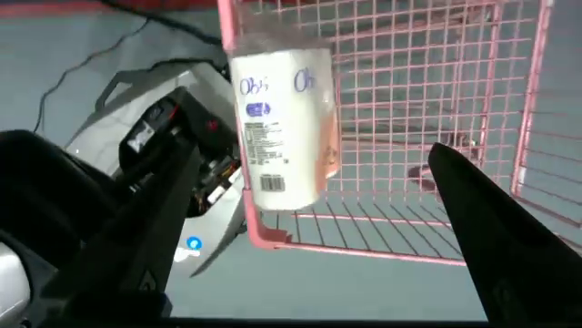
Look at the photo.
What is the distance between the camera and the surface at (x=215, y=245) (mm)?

957 mm or so.

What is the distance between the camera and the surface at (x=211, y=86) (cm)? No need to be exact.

Roughly 80 cm.

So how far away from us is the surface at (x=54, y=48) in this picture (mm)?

1044 mm.

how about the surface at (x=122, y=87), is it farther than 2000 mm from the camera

no

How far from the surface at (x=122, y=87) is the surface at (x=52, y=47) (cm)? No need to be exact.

It comes to 44 cm.

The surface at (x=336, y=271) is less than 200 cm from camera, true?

yes

